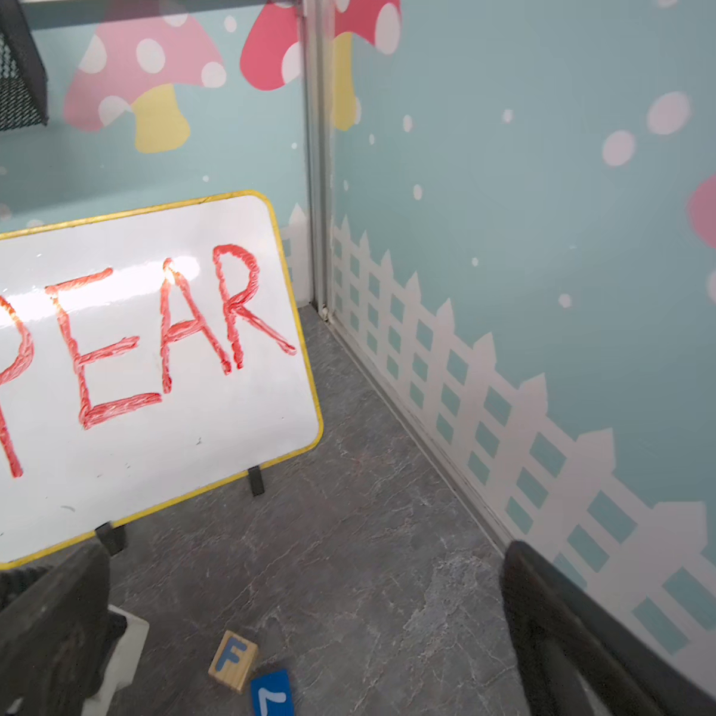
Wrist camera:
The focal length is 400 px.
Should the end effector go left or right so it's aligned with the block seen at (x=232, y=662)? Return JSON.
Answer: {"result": "left"}
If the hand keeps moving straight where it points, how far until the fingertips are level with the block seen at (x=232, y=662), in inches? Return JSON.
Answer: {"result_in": 4.8}
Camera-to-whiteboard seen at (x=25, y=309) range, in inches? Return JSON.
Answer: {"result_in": 14.7}
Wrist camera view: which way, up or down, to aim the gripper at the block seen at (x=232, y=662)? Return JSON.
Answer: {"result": "down"}
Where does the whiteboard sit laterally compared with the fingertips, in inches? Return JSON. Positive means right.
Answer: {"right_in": -10.4}
